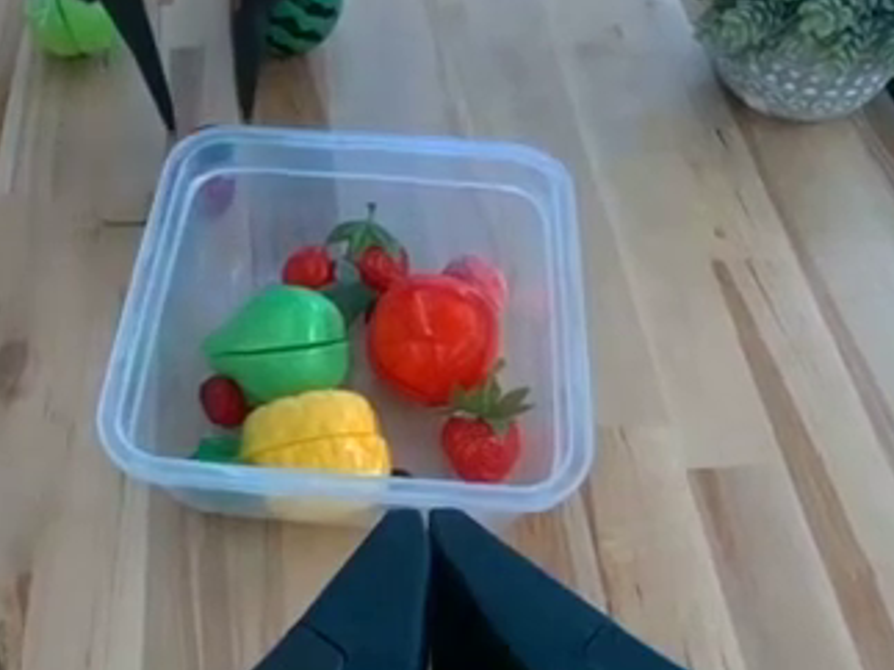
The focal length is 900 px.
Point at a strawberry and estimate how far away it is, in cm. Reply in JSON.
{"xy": [482, 436], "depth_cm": 35.7}
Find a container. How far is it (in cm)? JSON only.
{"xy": [261, 184], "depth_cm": 39.7}
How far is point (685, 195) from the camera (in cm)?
46.0
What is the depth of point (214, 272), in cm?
40.8
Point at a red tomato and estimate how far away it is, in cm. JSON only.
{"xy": [433, 322], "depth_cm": 36.1}
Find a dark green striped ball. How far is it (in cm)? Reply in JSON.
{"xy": [311, 4], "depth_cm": 48.2}
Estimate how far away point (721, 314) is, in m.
0.417
